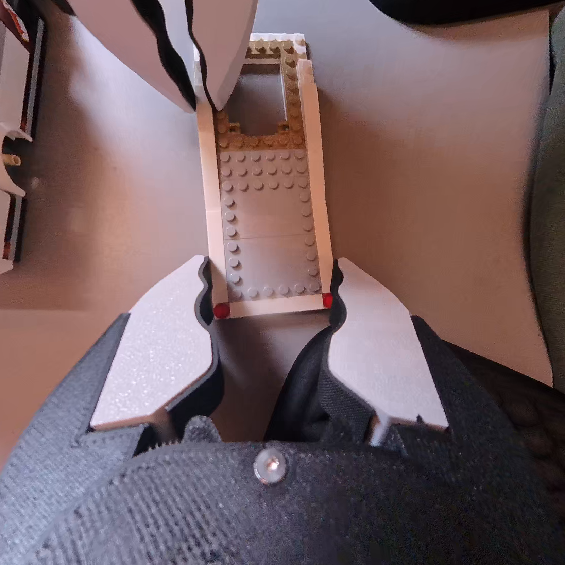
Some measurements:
Operator: Depth to the point at (23, 374), please. [millimeters] Format: JSON
Robot: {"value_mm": 127}
Operator: Depth to the point at (360, 93), please. [millimeters] Format: JSON
Robot: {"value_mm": 165}
Operator: Depth to the point at (133, 490), please. [millimeters] Format: JSON
Robot: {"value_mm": 46}
Operator: Depth to the point at (189, 527), please. [millimeters] Format: JSON
Robot: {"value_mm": 43}
Operator: Depth to the point at (106, 318), please. [millimeters] Format: JSON
Robot: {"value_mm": 134}
Operator: Depth to the point at (92, 52), please. [millimeters] Format: JSON
Robot: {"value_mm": 144}
